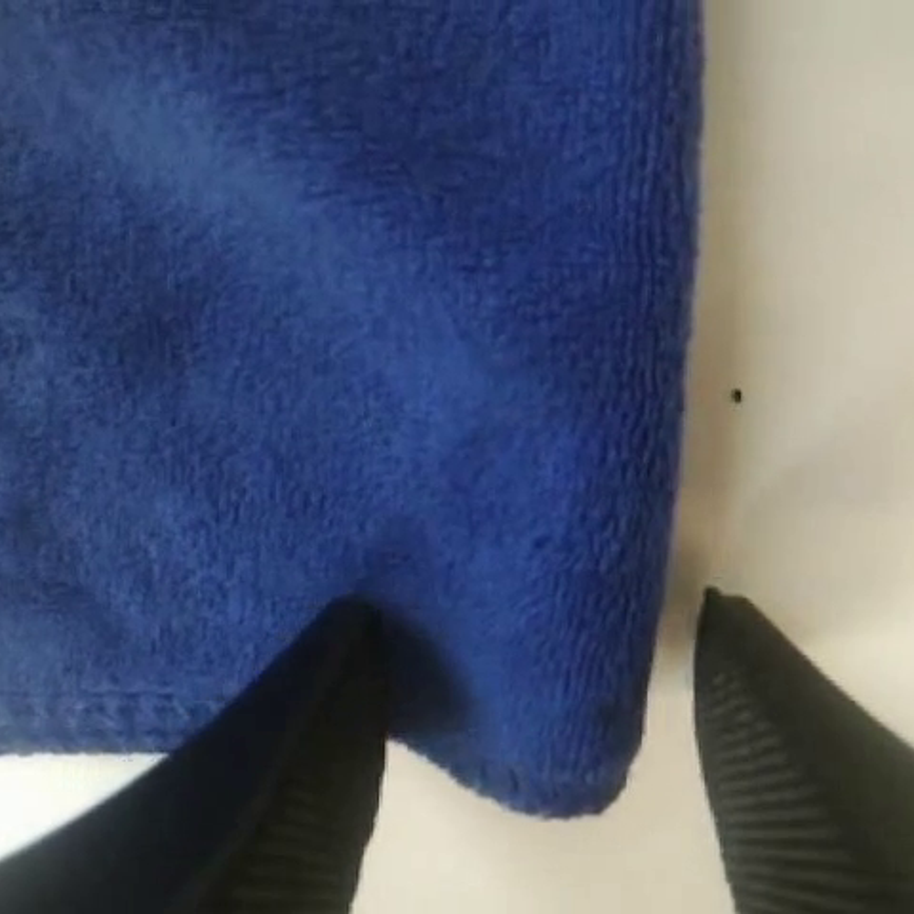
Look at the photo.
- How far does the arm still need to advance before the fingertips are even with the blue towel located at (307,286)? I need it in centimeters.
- Approximately 1.1 cm.
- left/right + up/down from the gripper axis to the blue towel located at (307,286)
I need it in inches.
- Go 1.1 in left and 1.8 in up.
